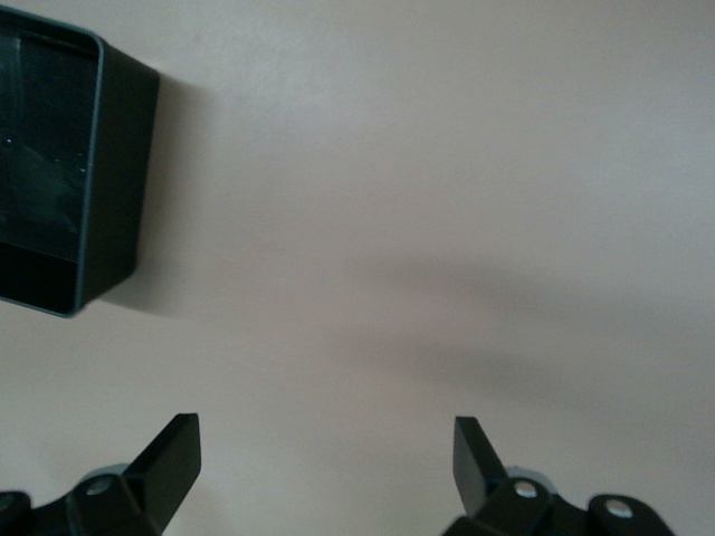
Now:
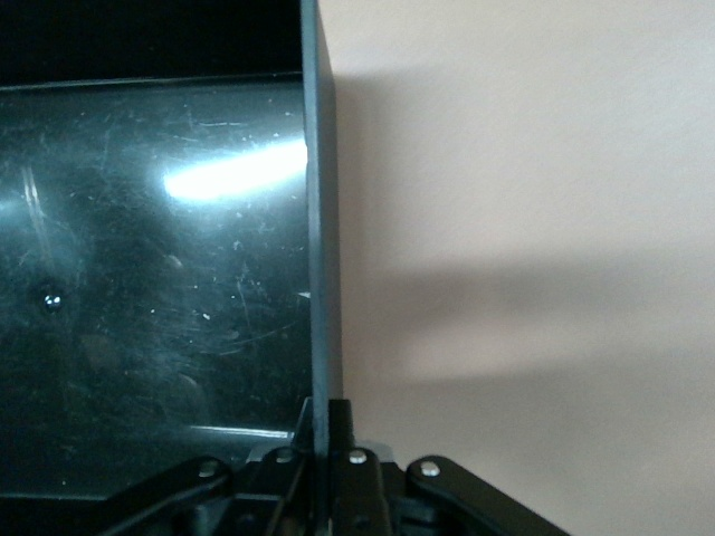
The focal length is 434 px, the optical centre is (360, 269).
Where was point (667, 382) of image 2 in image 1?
[305, 261]
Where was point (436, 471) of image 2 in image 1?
on the gripper
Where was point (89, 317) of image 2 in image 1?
[45, 136]
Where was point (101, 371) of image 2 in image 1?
[44, 165]
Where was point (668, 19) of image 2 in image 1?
[349, 97]
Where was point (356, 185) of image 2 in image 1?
[192, 120]
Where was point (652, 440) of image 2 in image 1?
[292, 285]
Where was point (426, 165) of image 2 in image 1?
[226, 123]
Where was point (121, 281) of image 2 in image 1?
[66, 124]
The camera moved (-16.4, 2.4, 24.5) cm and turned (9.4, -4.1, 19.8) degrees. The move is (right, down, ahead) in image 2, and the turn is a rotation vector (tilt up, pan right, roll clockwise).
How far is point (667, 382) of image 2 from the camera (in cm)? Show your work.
Match in image 1: (305, 261)
Lens distortion: small
With the camera's turn undone = (305, 261) rotated by (-9.4, 4.1, -19.8) degrees = (348, 345)
Parallax in x = 348 - 667 = -319 px
Pixels from centre = 348 - 360 = -12 px
Depth = (focal length × move right - pixels from centre × move ahead) / parallax = (434 × (-16.4) - (-12) × 24.5) / (-319) = (-7117.6 - (-294)) / (-319) = -6823.6 / (-319) = 21.4 cm
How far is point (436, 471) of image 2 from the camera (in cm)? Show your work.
Match in image 1: it moves with the camera, so can't triangulate
Depth by eye ≈ 10.9 cm
